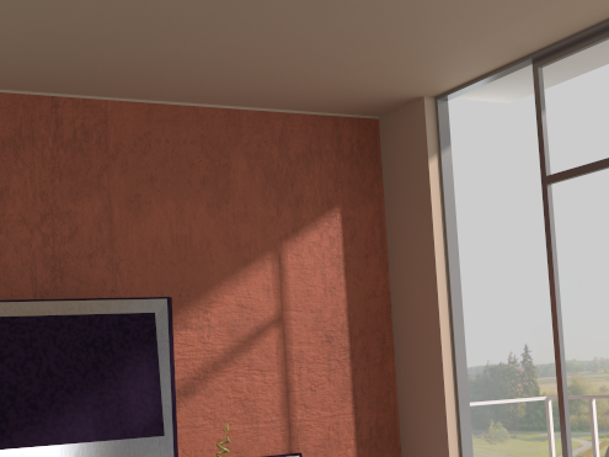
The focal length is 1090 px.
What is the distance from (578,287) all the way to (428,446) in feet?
55.8

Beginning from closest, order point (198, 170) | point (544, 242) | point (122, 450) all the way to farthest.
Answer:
point (122, 450) < point (198, 170) < point (544, 242)

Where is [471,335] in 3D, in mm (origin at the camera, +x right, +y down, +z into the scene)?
(3680, 2355, 23853)

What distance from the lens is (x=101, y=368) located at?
626 centimetres

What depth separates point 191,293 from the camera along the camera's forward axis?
7044 mm

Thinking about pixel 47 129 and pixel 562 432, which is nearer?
pixel 562 432

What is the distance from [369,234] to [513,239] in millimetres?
16705

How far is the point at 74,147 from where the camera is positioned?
22.4 feet

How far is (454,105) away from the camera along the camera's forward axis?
24576 millimetres

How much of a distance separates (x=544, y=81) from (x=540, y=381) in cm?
1710

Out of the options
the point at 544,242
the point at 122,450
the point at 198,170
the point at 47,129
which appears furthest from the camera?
the point at 544,242

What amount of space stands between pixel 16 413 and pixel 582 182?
19.5m

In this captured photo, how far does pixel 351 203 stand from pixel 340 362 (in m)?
1.12

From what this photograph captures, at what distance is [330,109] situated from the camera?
7.63 meters

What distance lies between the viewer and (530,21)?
5998mm

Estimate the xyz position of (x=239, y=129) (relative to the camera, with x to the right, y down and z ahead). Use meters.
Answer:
(-0.44, -0.66, 7.39)

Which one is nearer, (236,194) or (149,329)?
(149,329)

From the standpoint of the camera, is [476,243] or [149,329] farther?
[476,243]

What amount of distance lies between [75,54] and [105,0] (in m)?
0.86

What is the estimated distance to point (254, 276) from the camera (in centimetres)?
727

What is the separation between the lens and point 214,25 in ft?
18.8

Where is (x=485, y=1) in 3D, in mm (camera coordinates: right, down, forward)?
(921, -1147, 5639)

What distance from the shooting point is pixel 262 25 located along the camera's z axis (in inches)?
228
